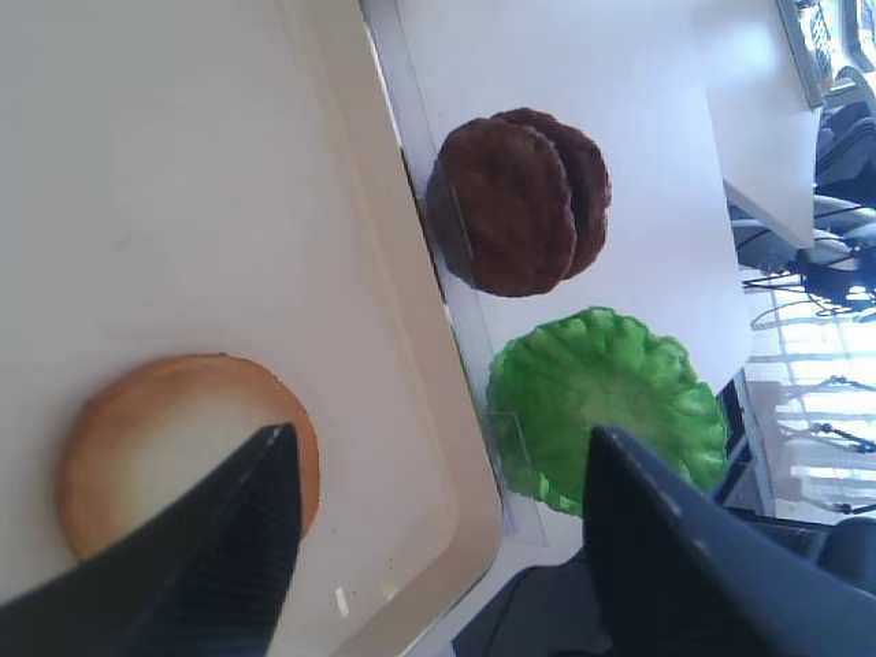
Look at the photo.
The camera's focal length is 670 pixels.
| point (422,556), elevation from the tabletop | 0 mm |
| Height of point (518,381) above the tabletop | 25 mm |
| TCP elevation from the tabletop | 168 mm |
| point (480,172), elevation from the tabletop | 51 mm |
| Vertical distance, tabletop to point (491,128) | 63 mm |
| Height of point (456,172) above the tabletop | 35 mm |
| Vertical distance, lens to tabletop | 253 mm |
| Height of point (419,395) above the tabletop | 0 mm |
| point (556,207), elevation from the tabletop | 90 mm |
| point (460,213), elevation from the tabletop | 30 mm |
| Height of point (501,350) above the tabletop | 17 mm |
